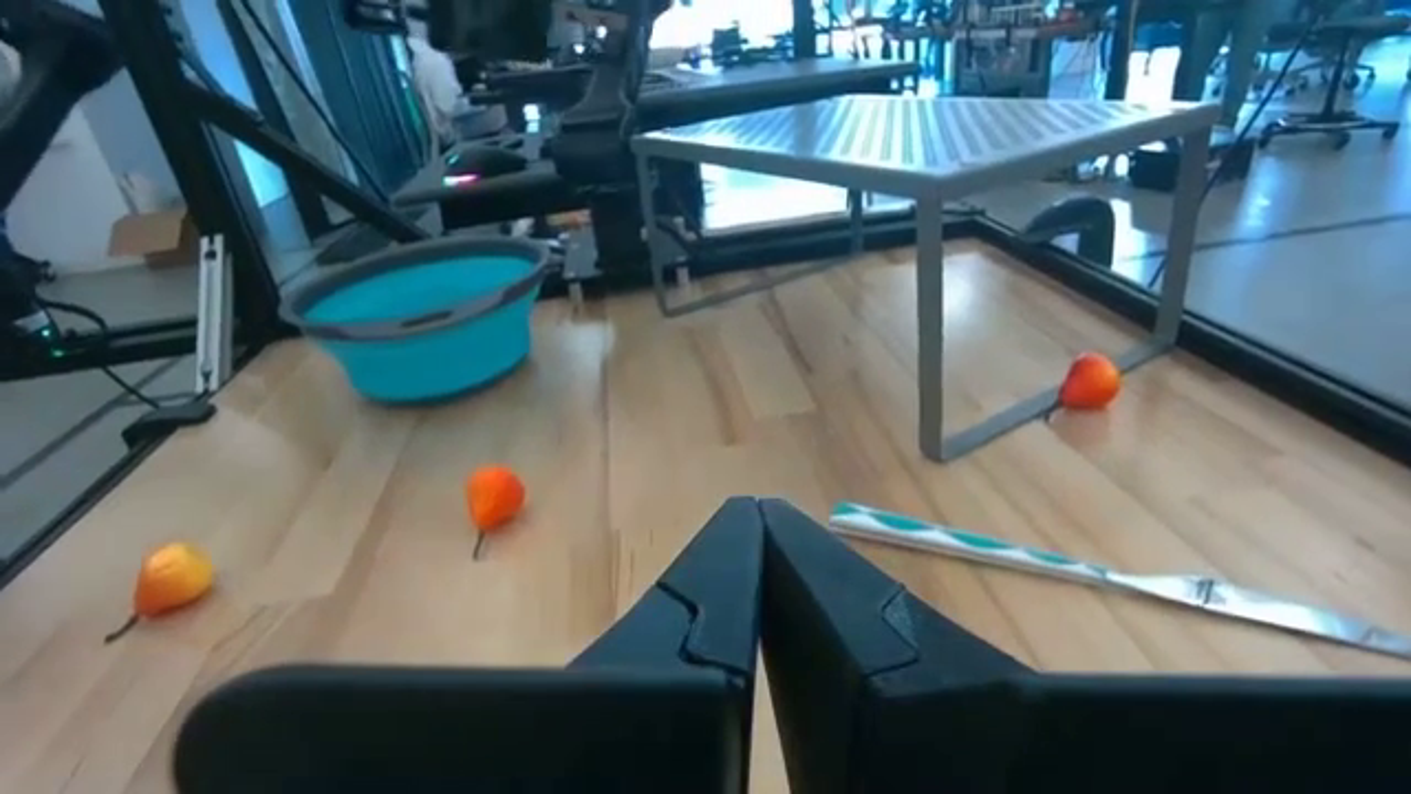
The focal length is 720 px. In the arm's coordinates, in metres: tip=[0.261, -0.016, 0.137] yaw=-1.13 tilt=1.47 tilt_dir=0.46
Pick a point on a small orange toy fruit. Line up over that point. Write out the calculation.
Small orange toy fruit: pixel (1090, 387)
Spot straight below the gripper: below the image
Error right in the image ≈ 0.202 m
Error up in the image ≈ 0.287 m
Image right, in the arm's axes = (cos(yaw), sin(yaw)) = (cos(-1.13), sin(-1.13)) = (0.427, -0.904)
Image up, in the arm's axes = (-sin(yaw), cos(yaw)) = (0.904, 0.427)
Move = error right * image right + error up * image up = 0.202 * (0.427, -0.904) + 0.287 * (0.904, 0.427) = (0.346, -0.060) m
Goal = tip + move = (0.261, -0.016) + (0.346, -0.060) = (0.607, -0.076) m
Length of the move = sqrt(0.346^2 + (-0.060)^2) = 0.351 m
Lined up to begin with (within 0.02 m)? 0.351 >= 0.02, so no
